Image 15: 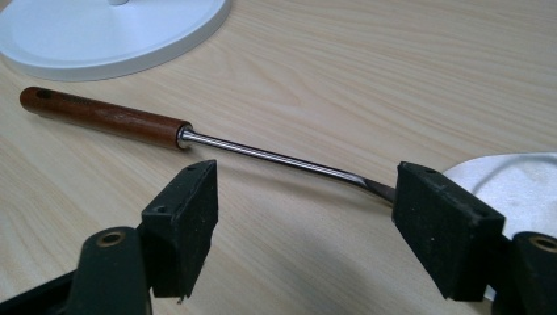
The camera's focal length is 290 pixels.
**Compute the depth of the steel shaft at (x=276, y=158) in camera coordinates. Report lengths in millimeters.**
approx. 155 mm

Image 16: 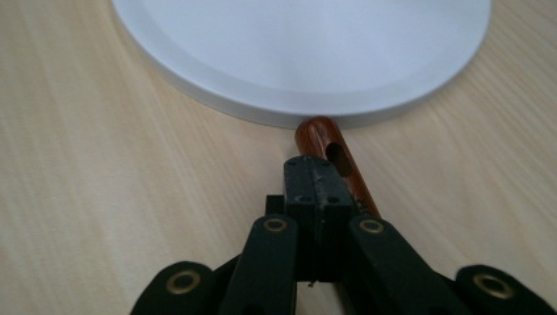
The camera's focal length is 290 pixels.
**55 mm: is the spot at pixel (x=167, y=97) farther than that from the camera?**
yes

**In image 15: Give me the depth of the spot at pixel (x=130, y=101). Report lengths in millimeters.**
approx. 201 mm

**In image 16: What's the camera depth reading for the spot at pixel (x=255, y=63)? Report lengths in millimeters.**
approx. 128 mm

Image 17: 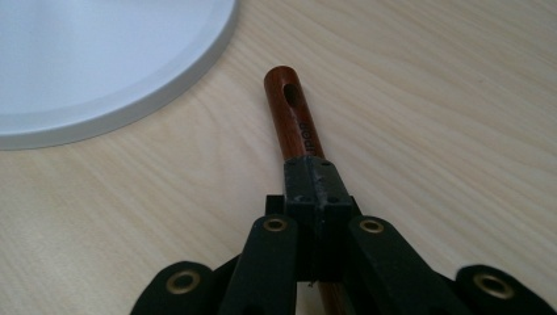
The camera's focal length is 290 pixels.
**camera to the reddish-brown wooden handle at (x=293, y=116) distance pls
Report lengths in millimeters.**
approx. 116 mm

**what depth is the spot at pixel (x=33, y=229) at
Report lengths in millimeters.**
approx. 118 mm

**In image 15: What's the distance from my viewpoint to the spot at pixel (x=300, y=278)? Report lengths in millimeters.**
approx. 127 mm

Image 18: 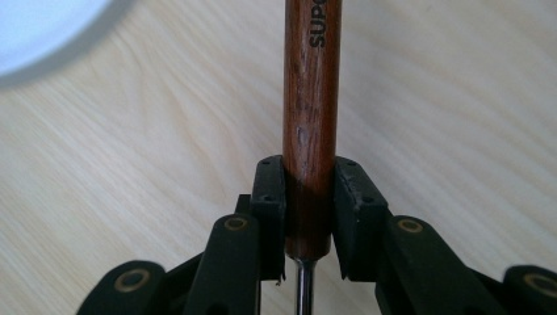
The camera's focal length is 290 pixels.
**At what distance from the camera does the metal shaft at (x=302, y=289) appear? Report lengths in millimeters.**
approx. 91 mm

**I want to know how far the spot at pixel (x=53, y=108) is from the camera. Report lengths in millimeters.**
approx. 152 mm

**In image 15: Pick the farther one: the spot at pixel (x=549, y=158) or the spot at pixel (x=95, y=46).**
the spot at pixel (x=95, y=46)

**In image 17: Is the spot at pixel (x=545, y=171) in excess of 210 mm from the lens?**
no

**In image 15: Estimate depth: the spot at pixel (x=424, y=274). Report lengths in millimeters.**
approx. 125 mm

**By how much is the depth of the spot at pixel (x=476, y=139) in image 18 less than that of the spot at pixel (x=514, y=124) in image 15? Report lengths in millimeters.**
26 mm

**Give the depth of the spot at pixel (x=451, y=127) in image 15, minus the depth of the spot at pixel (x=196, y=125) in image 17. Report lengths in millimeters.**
29 mm

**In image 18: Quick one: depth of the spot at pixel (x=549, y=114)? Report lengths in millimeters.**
approx. 148 mm

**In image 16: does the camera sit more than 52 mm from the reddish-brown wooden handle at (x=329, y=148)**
yes

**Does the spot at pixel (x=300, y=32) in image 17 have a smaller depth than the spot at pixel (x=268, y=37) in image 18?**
no

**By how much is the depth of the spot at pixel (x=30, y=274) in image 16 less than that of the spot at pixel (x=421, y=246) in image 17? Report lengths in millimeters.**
26 mm

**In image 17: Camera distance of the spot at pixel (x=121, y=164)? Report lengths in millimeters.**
approx. 133 mm

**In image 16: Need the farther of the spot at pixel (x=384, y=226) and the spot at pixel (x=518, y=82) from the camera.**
the spot at pixel (x=518, y=82)

